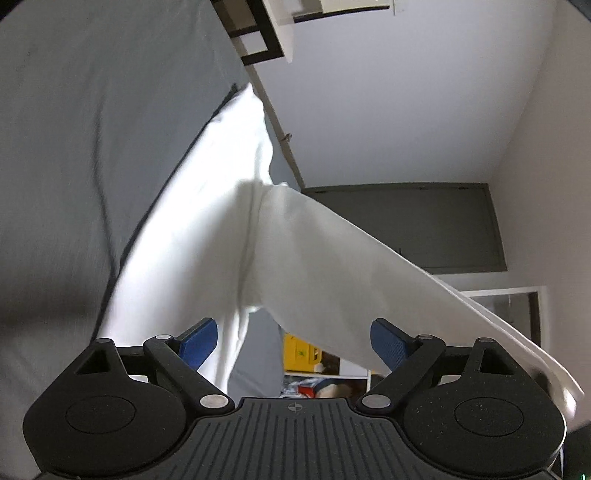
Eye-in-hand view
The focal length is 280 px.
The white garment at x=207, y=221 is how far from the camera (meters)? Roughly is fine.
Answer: 0.28
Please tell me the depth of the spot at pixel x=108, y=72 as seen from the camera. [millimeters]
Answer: 137
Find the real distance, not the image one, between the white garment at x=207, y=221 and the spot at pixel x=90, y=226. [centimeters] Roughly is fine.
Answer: 15
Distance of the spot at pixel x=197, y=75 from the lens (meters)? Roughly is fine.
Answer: 0.25
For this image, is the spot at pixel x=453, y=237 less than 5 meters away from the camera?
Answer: Yes
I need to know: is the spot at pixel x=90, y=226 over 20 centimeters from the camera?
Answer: No
